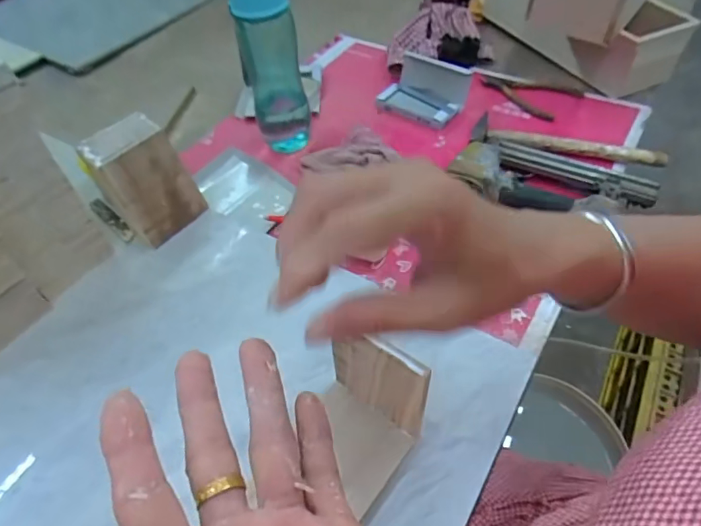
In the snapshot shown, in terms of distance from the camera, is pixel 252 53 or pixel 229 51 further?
pixel 229 51

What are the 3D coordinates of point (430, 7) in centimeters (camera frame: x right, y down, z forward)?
(14.8, -47.7, 90.3)

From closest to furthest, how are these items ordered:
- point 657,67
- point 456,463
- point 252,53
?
point 456,463, point 252,53, point 657,67

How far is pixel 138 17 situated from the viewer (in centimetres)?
110.3

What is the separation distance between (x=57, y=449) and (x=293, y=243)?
0.360 metres

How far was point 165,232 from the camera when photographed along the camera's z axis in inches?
22.70

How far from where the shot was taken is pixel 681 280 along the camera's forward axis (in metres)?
0.272

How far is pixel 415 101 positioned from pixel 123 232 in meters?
0.477

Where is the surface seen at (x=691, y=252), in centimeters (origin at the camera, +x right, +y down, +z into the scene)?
(19.0, -0.6, 27.0)

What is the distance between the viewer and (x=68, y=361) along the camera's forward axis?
47.6 centimetres

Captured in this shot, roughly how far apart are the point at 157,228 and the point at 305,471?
44.5 centimetres

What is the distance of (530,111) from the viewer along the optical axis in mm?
749

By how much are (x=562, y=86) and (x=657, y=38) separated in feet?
0.446

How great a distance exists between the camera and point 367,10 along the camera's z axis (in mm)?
1150

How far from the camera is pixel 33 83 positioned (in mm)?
887

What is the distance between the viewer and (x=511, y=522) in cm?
43.6

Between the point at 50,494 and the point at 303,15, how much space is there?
1.214 metres

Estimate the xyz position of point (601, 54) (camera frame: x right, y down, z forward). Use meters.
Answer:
(0.357, -0.297, 0.690)

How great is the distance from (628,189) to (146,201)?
1.871ft

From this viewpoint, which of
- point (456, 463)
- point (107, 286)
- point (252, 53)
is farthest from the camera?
point (252, 53)

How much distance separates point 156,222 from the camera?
0.568 metres

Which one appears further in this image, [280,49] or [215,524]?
[280,49]

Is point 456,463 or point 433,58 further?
point 433,58
